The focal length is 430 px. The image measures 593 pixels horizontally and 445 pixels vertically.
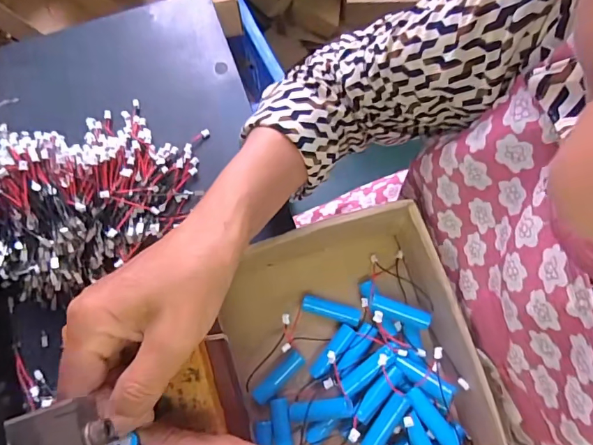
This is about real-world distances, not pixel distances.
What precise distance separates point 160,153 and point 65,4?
513 mm

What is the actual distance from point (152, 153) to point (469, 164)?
10.87 inches

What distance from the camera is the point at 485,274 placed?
0.293 metres

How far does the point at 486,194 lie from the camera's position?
0.280 m

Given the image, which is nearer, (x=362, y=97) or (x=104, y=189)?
(x=362, y=97)

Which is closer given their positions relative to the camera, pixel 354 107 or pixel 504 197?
pixel 504 197

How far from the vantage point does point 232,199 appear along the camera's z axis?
9.64 inches

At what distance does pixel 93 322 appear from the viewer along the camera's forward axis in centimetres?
20.0

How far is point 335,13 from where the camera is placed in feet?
3.736

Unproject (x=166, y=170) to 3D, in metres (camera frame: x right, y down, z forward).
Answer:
(-0.120, -0.048, 0.396)

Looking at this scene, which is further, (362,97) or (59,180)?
(59,180)

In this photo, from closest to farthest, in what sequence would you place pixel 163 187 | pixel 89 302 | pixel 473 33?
pixel 89 302 < pixel 473 33 < pixel 163 187

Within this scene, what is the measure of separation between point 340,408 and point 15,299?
0.939 feet

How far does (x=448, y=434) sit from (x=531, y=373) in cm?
9.1

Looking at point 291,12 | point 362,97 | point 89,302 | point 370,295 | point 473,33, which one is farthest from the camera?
point 291,12

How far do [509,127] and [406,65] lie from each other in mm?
81

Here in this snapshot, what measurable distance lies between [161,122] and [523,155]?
319 millimetres

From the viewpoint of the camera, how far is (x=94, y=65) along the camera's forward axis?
0.426 metres

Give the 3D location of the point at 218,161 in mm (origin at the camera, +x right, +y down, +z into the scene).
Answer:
(-74, -58, 409)

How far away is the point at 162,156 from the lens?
0.401 metres

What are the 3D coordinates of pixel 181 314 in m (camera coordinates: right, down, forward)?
(-0.055, 0.044, 0.206)

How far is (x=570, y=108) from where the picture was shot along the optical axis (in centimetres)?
20.7

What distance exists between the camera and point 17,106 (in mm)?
427
